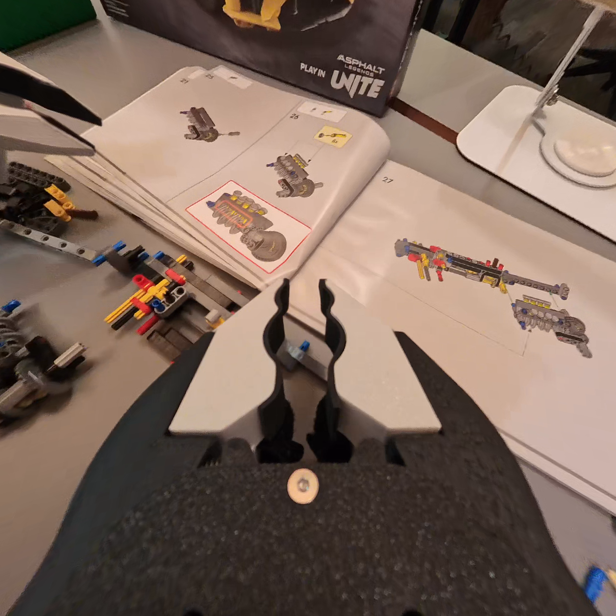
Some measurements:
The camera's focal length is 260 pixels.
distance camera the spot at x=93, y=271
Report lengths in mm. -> Around 202 mm.
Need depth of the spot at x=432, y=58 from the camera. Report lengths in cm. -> Around 33.8 cm.
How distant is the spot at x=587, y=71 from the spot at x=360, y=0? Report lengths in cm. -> Around 217.5 cm.
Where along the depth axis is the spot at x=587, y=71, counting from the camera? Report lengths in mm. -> Around 1419 mm.
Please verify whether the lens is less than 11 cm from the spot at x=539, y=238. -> No.
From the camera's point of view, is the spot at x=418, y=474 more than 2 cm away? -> Yes.
